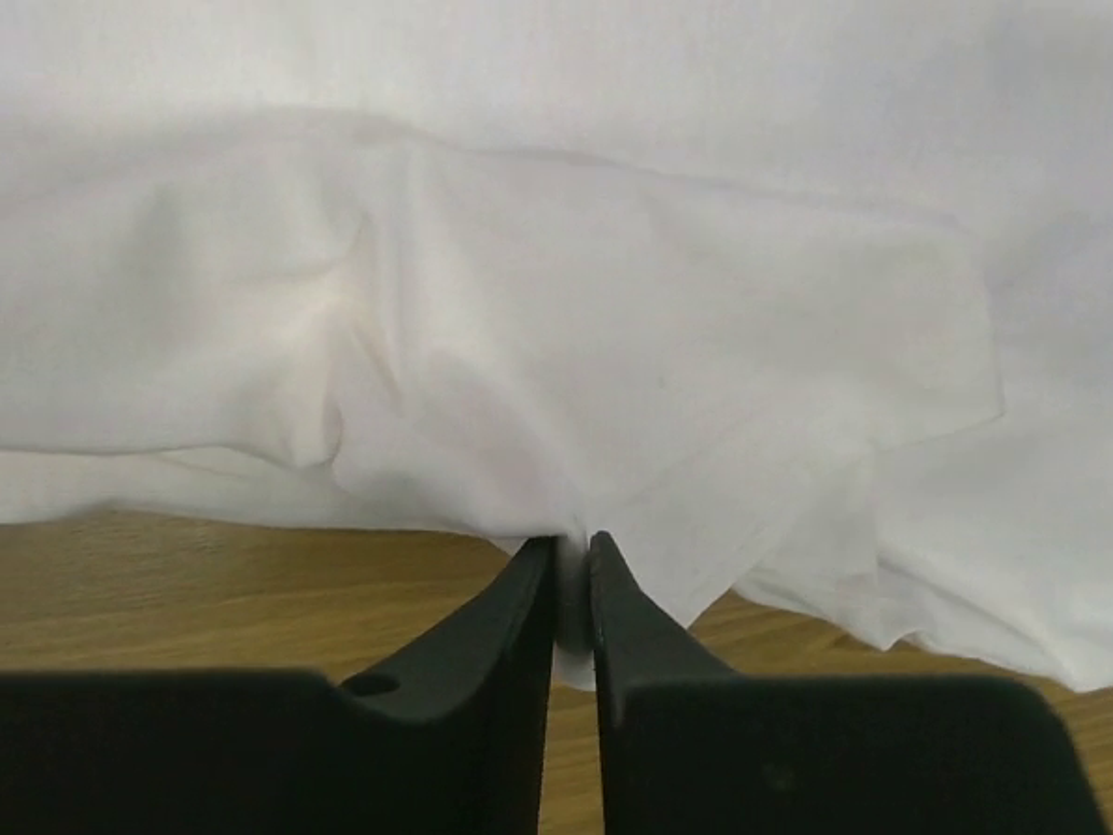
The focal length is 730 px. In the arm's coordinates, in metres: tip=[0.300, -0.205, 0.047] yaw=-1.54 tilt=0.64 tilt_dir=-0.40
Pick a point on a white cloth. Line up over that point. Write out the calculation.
White cloth: pixel (286, 309)
Going straight down, the gripper lands at: (557, 530)
Gap right in the image ≈ -0.051 m
Gap up in the image ≈ 0.048 m
Image right, in the arm's axes = (cos(yaw), sin(yaw)) = (cos(-1.54), sin(-1.54)) = (0.031, -1.000)
Image up, in the arm's axes = (-sin(yaw), cos(yaw)) = (1.000, 0.031)
Move = gap right × image right + gap up × image up = -0.051 × (0.031, -1.000) + 0.048 × (1.000, 0.031) = (0.046, 0.052) m
New position = tip + move = (0.300, -0.205) + (0.046, 0.052) = (0.346, -0.153) m
Length of the move = √(0.046² + 0.052²) = 0.069 m
Lined up already (within 0.02 m)? 0.069 ≥ 0.02, so no
